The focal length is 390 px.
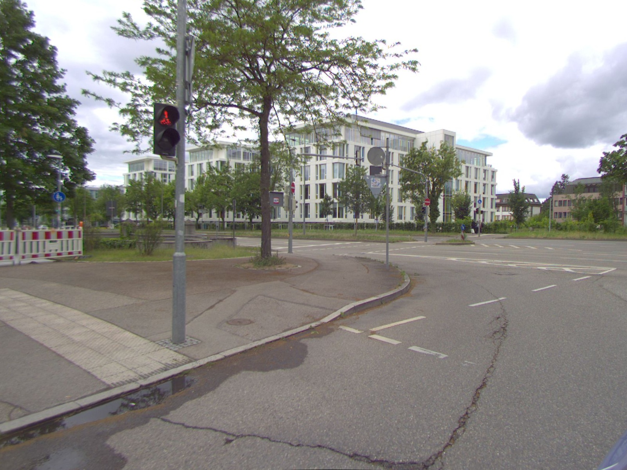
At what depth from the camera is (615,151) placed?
31078mm

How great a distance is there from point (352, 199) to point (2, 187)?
26.9 metres

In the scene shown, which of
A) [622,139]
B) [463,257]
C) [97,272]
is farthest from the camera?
[622,139]

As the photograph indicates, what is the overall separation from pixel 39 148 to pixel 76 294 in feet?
53.2

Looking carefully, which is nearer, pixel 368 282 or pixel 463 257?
pixel 368 282

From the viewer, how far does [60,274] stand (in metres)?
9.90

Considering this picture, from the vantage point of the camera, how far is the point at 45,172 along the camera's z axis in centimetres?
2154

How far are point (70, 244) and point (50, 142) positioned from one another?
19.6 feet

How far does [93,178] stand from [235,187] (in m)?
24.1

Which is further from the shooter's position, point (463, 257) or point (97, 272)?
point (463, 257)

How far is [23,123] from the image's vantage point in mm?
20134

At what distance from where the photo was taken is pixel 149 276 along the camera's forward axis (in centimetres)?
954

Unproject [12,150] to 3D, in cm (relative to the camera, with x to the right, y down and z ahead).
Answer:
(-1442, -392, 1943)

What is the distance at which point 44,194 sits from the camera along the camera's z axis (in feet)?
71.8

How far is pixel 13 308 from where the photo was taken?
20.3 ft

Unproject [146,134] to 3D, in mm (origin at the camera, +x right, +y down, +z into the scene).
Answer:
(-5830, -3398, 13907)

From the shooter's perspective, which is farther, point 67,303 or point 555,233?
point 555,233

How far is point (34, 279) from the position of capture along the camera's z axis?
9.01 metres

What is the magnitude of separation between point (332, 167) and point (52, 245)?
5584 centimetres

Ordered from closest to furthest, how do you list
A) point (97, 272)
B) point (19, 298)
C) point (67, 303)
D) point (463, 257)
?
point (67, 303) → point (19, 298) → point (97, 272) → point (463, 257)

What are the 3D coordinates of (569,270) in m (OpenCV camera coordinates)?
(9.05, 1.21, 13.28)

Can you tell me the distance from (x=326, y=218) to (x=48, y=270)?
203ft

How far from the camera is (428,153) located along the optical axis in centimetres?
4182
